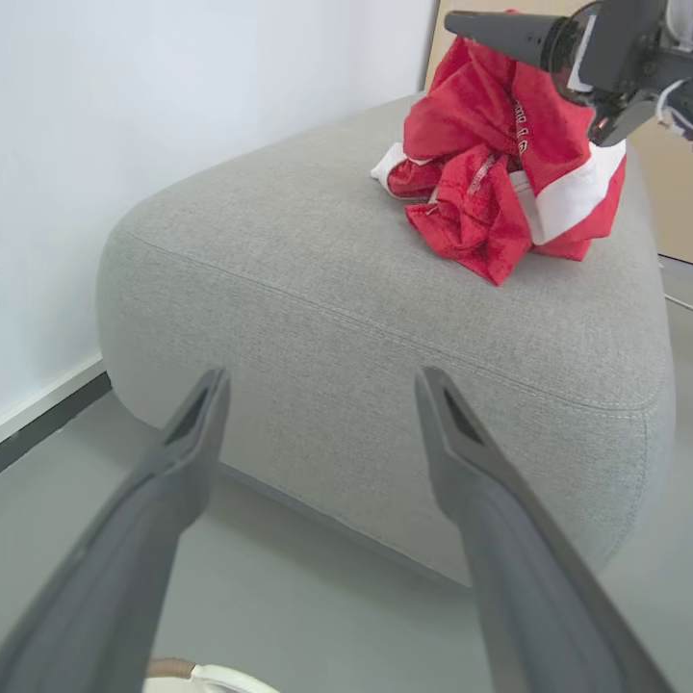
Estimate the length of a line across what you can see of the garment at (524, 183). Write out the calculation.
Real span: about 20.1 cm
Edges: (410, 112), (607, 235)
Apparent span = sqrt((607 - 410)^2 + (235 - 112)^2) = 232 px
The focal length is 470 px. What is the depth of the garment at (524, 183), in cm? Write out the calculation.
Depth = focal length * real span / apparent span = 470 * 20.1 / 232 = 40.7 cm
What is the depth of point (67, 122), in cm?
49.1
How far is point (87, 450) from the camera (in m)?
0.601
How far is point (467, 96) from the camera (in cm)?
37.6
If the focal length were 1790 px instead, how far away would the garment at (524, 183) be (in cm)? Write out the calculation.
Depth = focal length * real span / apparent span = 1790 * 20.1 / 232 = 155.1 cm
